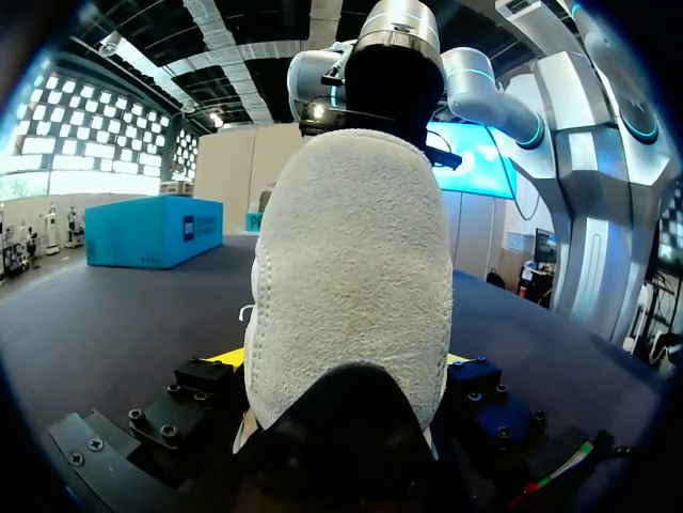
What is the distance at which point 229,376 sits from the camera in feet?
0.218

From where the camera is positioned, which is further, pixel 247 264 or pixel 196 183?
pixel 196 183

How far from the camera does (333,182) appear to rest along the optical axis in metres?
0.062

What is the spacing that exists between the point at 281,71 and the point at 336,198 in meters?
5.944

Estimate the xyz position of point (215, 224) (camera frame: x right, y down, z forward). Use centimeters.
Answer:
(-37.2, -11.0, 59.6)

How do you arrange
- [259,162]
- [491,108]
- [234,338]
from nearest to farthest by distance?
[234,338] → [491,108] → [259,162]

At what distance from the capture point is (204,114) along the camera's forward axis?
15.494 feet

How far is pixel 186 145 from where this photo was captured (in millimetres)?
5037

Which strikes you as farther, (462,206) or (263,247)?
(462,206)

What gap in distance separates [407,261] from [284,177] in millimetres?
45

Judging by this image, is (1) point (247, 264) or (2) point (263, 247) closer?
(2) point (263, 247)

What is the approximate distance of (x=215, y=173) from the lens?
2.243m

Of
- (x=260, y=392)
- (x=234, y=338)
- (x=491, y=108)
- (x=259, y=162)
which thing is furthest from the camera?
(x=259, y=162)

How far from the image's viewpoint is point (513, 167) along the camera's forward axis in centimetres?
49.4

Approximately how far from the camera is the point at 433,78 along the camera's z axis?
0.343 ft

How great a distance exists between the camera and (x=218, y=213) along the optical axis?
2.010 feet

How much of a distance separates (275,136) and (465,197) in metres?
2.254

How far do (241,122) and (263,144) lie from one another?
474.6 cm

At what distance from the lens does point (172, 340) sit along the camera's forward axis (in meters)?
0.146

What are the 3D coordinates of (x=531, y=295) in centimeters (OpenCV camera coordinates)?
(201.7, 35.1, 170.9)

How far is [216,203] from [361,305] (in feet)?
2.224

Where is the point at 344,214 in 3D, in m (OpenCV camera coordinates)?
(0.001, -0.013, 0.061)
